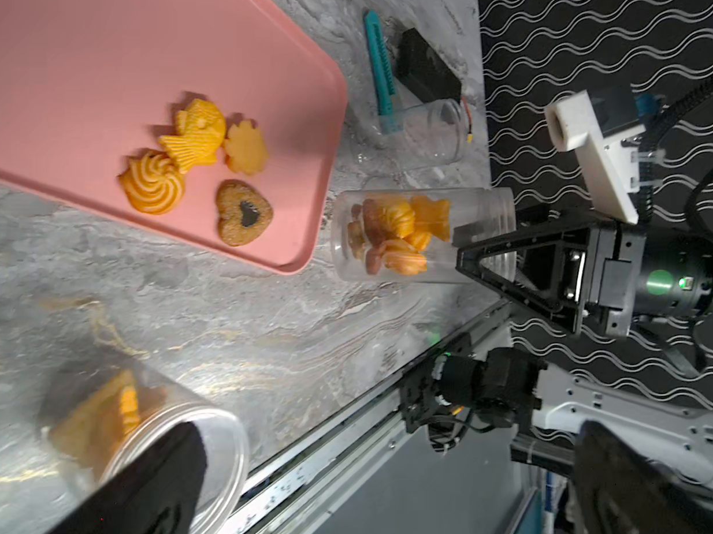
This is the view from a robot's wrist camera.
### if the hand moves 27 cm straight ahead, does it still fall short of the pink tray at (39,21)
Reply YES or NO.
NO

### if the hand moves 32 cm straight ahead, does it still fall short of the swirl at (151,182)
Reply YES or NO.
NO

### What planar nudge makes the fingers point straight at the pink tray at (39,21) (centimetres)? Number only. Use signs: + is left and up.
+20.7, +8.7

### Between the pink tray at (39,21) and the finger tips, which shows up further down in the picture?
the finger tips

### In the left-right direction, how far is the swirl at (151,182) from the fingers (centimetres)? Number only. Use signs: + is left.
+16.4

